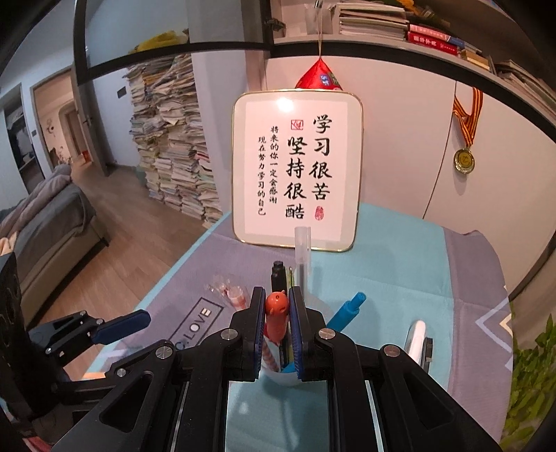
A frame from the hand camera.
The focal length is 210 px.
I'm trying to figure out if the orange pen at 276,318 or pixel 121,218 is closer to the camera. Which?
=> orange pen at 276,318
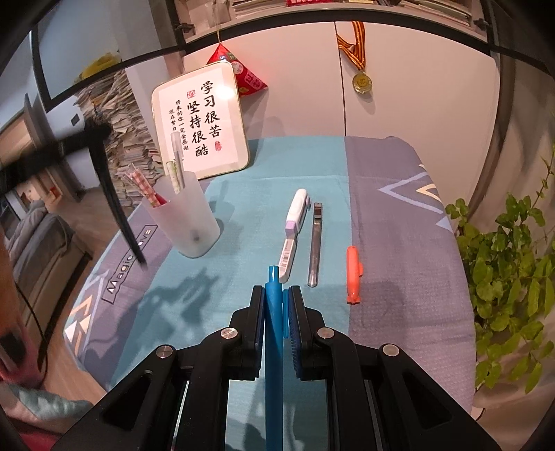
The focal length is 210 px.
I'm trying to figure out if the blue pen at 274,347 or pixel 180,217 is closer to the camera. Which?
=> blue pen at 274,347
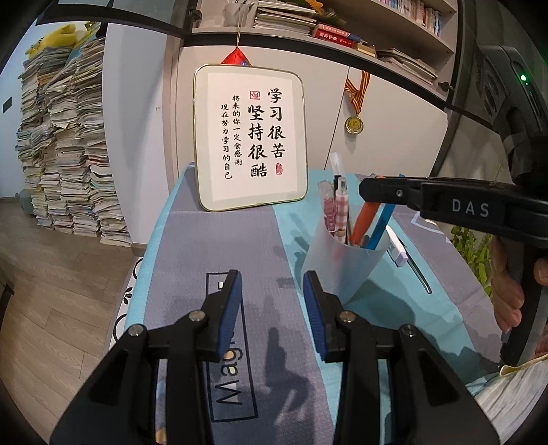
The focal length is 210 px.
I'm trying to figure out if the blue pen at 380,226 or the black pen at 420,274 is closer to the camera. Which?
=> blue pen
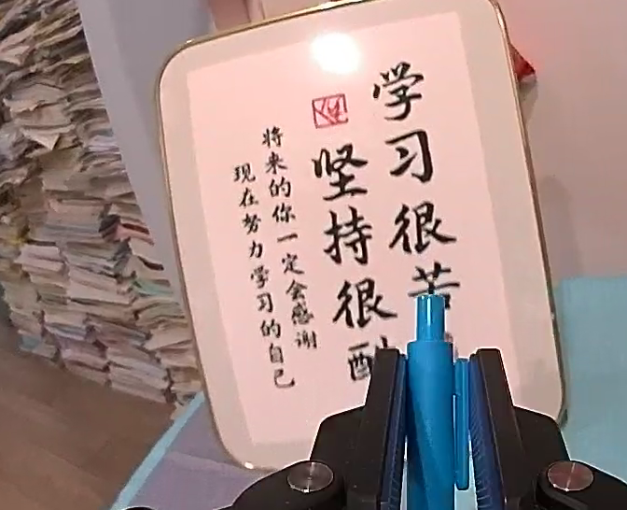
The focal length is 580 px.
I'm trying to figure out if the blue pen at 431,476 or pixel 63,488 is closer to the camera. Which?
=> blue pen at 431,476
